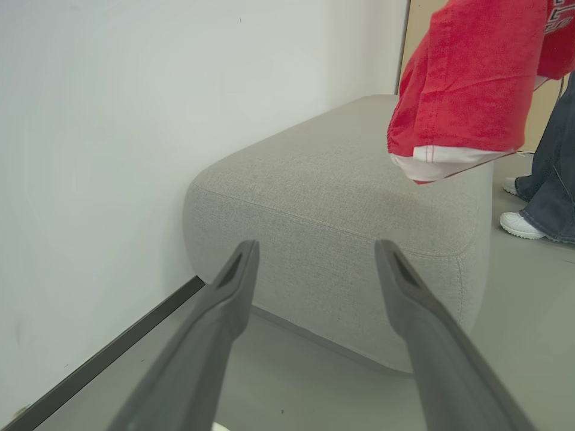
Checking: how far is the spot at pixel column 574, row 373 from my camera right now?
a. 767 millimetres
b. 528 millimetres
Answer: b
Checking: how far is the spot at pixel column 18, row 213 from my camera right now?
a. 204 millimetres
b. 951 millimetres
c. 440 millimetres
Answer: c
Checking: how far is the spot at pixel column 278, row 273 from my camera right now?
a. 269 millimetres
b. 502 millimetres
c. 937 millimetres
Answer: b
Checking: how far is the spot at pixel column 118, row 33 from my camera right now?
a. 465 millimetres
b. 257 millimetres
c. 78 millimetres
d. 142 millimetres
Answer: a
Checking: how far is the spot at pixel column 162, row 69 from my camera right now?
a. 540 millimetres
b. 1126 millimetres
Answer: a
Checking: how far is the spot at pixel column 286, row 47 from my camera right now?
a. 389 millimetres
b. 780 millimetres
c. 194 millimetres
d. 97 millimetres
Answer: b
